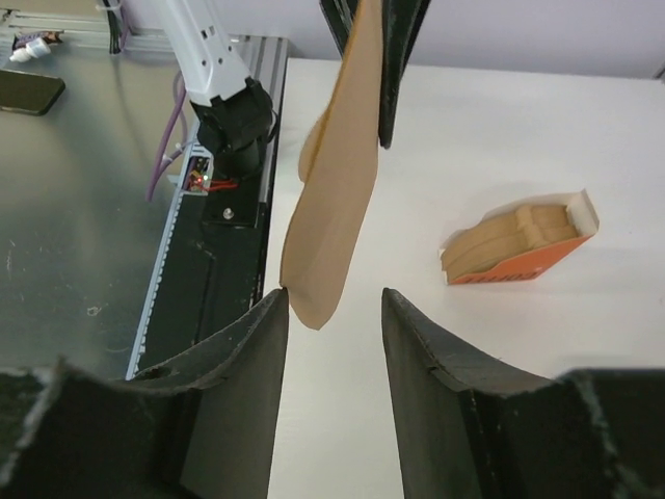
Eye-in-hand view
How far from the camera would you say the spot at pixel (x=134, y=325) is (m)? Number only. 0.474
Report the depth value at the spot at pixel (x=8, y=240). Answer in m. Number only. 0.518
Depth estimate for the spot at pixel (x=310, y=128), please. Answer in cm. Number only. 64.6
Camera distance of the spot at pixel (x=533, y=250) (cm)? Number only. 43.6
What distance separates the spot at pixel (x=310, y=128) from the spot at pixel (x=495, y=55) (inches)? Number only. 16.1
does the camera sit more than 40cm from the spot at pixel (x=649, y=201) yes
